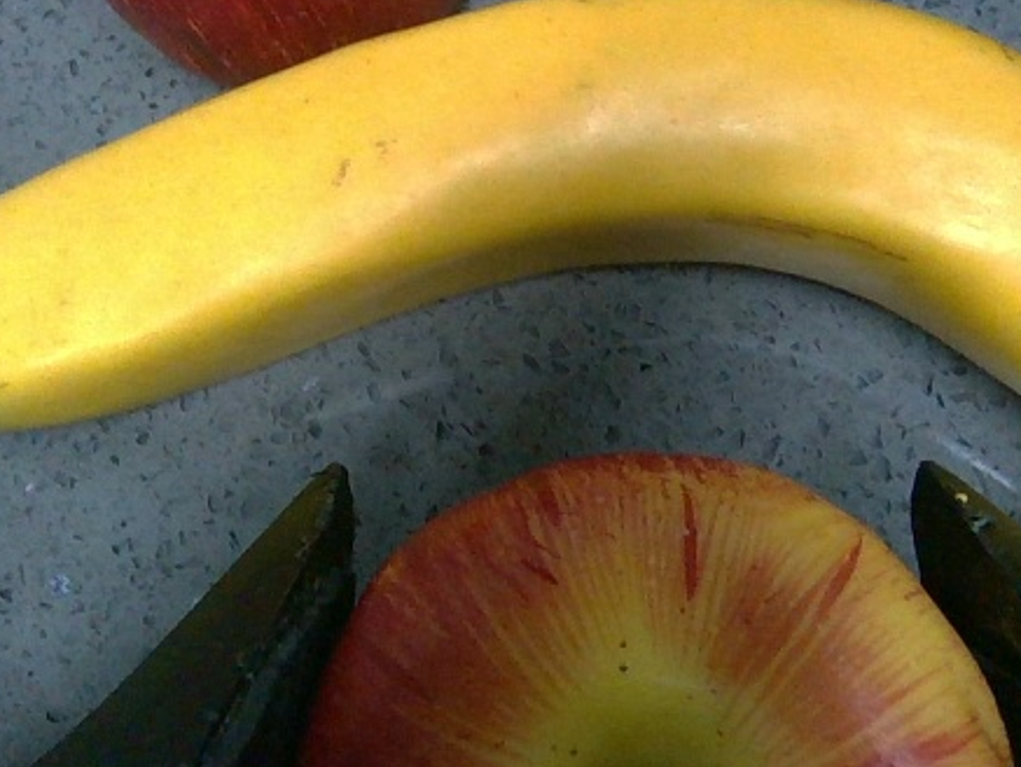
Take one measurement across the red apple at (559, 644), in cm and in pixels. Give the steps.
Real size ~ 5.0 cm
Edge pixels: (339, 644), (961, 644)
Size in the image = 961 - 339 = 622 px
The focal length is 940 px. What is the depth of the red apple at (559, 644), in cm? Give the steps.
Depth = focal length * real size / size in the image = 940 * 5.0 / 622 = 7.6 cm
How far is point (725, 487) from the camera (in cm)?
7.7
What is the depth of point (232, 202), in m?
0.121
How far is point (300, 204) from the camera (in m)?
0.119
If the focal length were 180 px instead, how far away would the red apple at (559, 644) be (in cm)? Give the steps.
Depth = focal length * real size / size in the image = 180 * 5.0 / 622 = 1.4 cm
